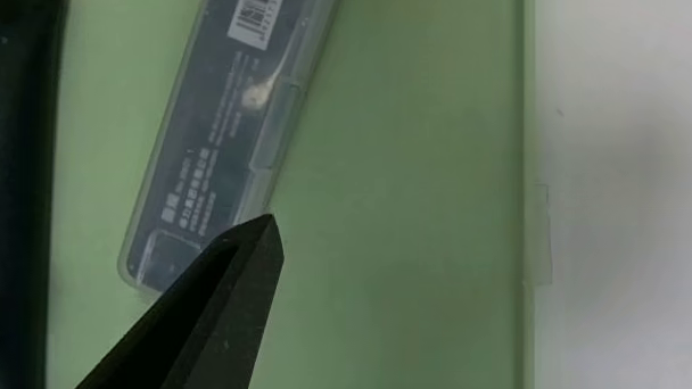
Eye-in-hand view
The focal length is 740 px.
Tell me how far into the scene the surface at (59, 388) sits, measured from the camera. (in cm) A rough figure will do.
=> 27 cm
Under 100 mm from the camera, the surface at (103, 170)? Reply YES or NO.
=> NO
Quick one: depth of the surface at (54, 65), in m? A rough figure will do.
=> 0.27 m
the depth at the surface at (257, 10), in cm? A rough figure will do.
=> 23 cm
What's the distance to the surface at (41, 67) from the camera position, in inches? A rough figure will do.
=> 10 in
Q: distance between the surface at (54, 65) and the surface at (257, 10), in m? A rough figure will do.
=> 0.08 m
